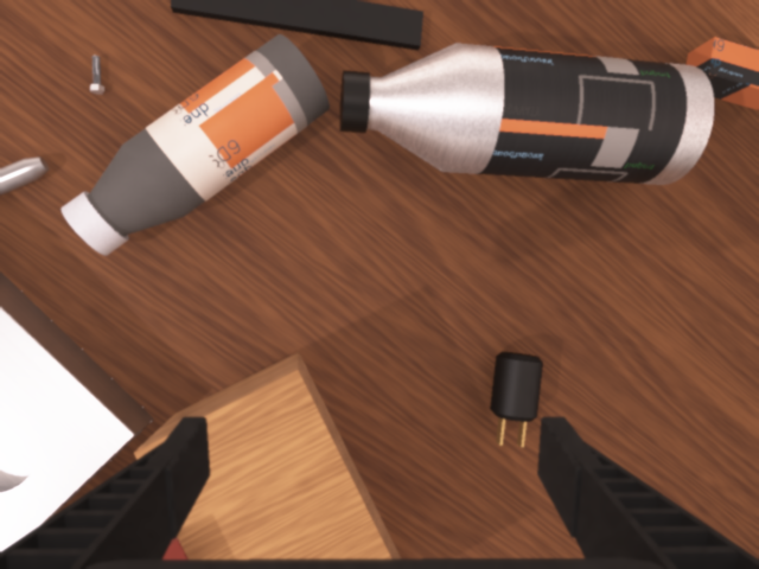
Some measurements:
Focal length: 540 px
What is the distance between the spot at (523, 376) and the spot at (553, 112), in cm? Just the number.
14
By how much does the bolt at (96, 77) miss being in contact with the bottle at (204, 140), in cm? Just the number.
4
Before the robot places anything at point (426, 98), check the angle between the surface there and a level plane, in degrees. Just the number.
29
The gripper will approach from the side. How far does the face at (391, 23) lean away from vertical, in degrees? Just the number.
90
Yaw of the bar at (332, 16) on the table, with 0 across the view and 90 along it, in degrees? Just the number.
5
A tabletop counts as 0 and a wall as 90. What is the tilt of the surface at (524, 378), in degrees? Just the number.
2
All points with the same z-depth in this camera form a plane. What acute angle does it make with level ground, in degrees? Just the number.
8
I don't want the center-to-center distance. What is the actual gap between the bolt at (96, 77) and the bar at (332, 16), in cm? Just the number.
5
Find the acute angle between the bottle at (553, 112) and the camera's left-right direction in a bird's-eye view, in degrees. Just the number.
1
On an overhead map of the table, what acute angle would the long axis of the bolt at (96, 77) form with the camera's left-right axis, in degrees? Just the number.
88
